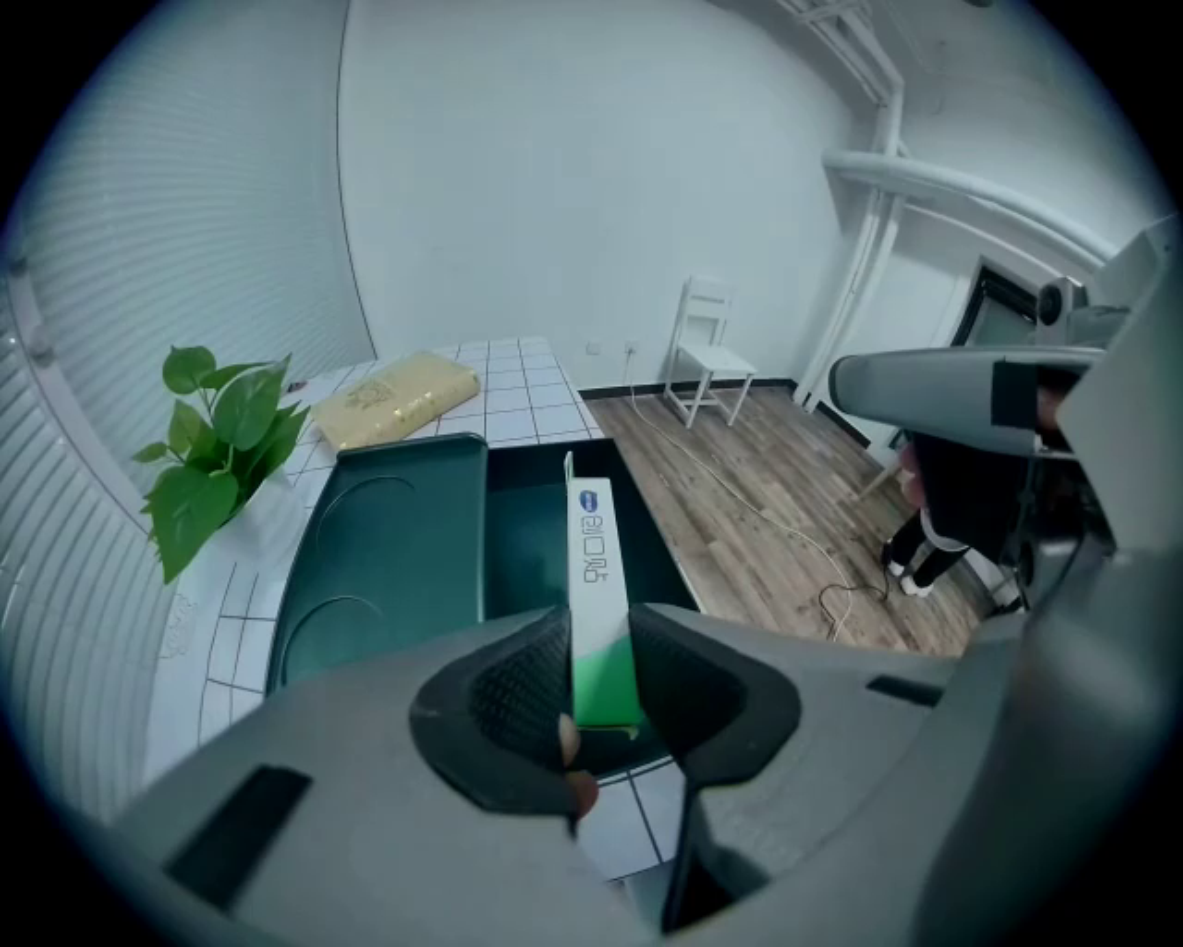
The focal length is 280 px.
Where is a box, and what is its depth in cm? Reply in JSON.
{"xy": [597, 596], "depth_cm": 10.2}
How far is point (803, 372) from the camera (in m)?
2.540
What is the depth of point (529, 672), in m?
0.067
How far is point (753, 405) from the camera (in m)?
2.257
